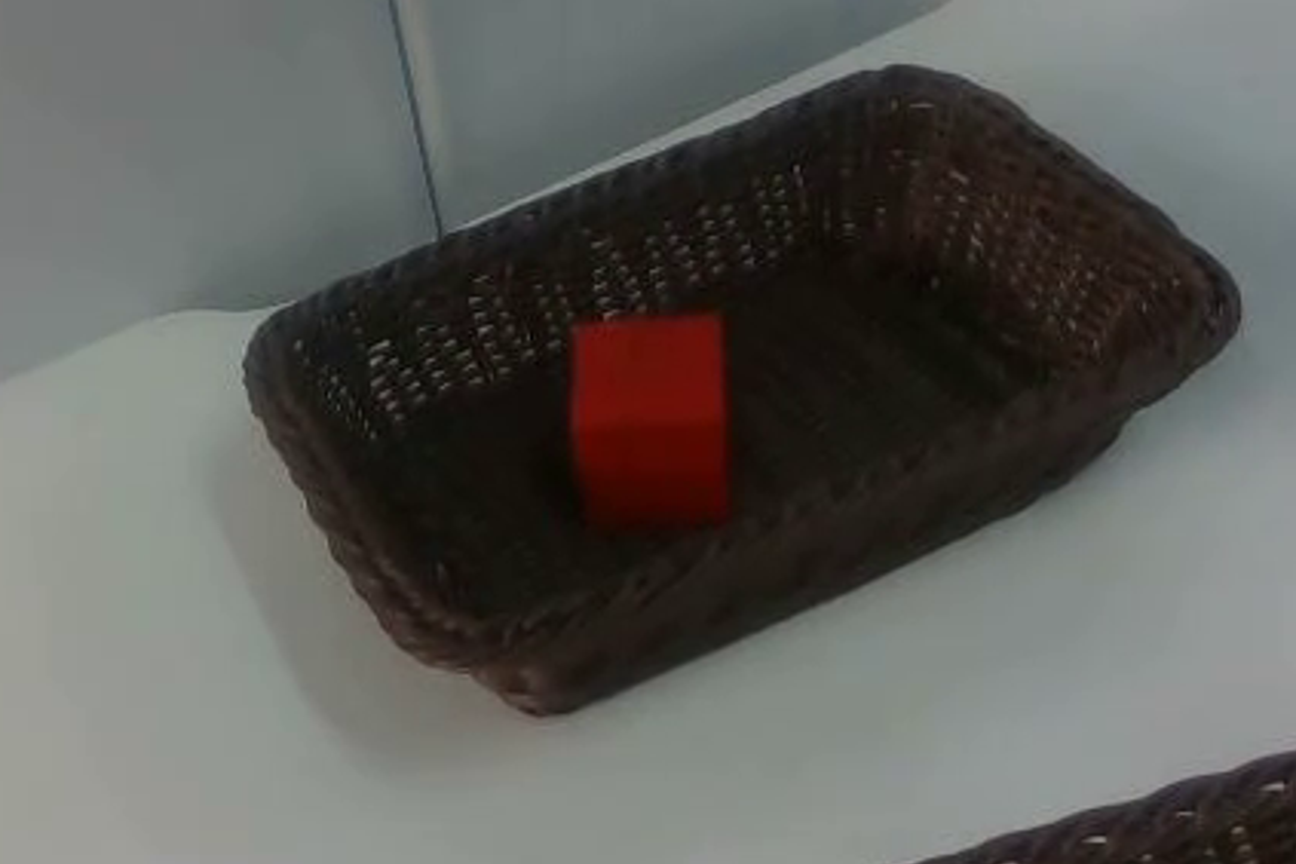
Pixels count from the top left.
In reality, the small red block is 48 mm wide.
Measured along its longest side, the small red block is about 68 mm.
